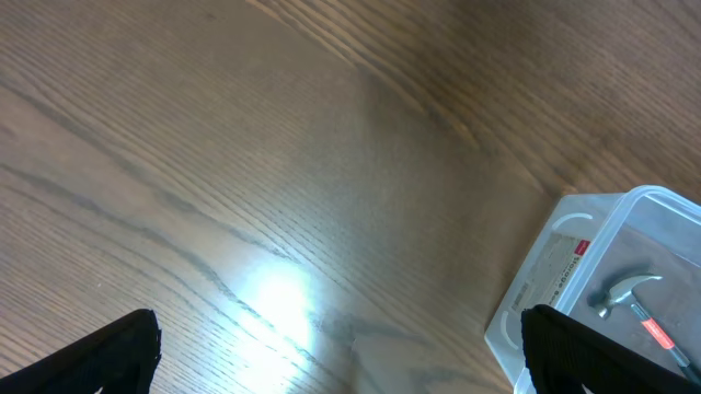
In camera coordinates, the orange label near (655, 332) has a depth of 33 centimetres.
Along its own axes, the gripper should go toward the orange label near (655, 332) by 29 centimetres right and 19 centimetres down.
Measured against the claw, the container near (629, 247) lies right.
